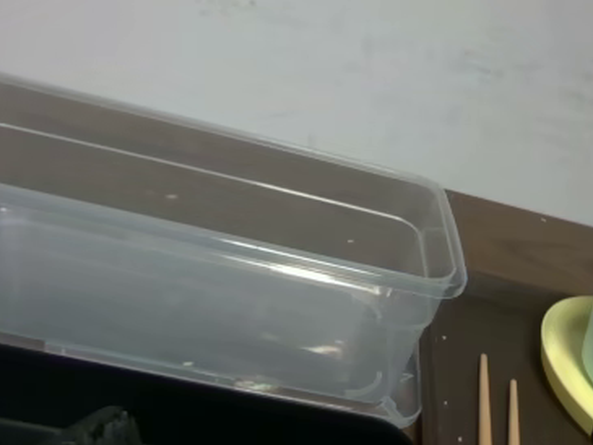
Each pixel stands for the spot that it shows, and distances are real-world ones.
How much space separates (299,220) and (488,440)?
0.644ft

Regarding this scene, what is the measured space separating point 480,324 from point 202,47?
0.407 m

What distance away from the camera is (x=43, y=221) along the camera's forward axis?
0.258 m

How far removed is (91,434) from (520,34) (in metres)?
0.554

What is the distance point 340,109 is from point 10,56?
367 mm

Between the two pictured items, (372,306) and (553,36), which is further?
(553,36)

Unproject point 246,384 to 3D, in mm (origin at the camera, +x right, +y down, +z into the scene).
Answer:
(-27, 91, 298)

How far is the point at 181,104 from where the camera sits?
620 millimetres

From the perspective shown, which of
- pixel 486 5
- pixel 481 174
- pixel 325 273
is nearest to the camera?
pixel 325 273

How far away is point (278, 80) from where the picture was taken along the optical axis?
587mm

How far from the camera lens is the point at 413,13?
53.2cm

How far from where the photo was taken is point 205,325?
0.285 m

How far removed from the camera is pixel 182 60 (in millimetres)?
597

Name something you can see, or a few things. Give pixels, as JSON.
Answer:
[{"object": "clear tub", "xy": [168, 263]}]

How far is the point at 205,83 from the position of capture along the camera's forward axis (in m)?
0.604

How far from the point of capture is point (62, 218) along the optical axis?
25.6 centimetres

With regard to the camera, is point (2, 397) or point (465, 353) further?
point (465, 353)

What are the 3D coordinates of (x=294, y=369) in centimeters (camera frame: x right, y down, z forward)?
(0.0, 8.2, 29.3)
